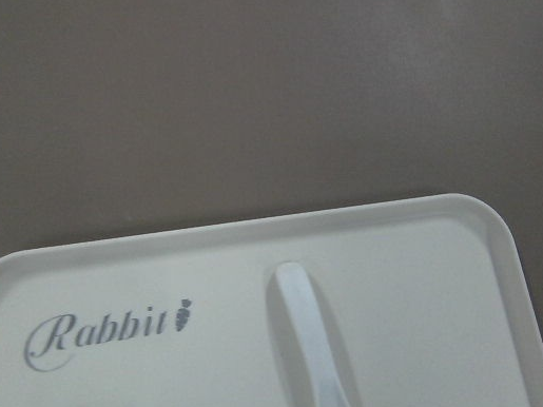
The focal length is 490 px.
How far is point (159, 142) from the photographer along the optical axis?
0.291 m

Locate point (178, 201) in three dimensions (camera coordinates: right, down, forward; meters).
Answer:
(-0.054, -0.001, 0.284)

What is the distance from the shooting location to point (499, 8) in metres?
0.347

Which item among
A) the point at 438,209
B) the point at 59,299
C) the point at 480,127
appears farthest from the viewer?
the point at 480,127

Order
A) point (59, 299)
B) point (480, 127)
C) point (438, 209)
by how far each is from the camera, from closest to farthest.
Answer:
point (59, 299) < point (438, 209) < point (480, 127)

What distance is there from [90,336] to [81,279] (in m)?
0.031

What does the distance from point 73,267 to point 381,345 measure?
0.175 m

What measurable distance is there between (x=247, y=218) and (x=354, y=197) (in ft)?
0.219

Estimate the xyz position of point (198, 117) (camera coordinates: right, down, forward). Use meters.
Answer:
(-0.044, -0.053, 0.298)

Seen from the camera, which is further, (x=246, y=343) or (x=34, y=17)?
(x=34, y=17)

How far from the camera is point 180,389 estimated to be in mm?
256

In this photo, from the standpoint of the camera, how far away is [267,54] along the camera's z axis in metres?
0.315

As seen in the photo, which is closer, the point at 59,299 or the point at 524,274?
the point at 59,299

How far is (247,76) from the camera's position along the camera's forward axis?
1.015ft

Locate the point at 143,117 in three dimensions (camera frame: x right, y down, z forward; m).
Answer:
(-0.077, -0.052, 0.294)

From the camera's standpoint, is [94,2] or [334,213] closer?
[334,213]

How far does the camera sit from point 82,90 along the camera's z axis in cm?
29.3

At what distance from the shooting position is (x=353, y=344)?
10.80 inches

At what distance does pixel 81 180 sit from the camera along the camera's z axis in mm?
279

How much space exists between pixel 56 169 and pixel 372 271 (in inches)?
7.56

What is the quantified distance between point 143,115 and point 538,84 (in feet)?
0.857

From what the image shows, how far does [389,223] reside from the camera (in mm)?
295

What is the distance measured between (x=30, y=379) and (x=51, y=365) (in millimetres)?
12
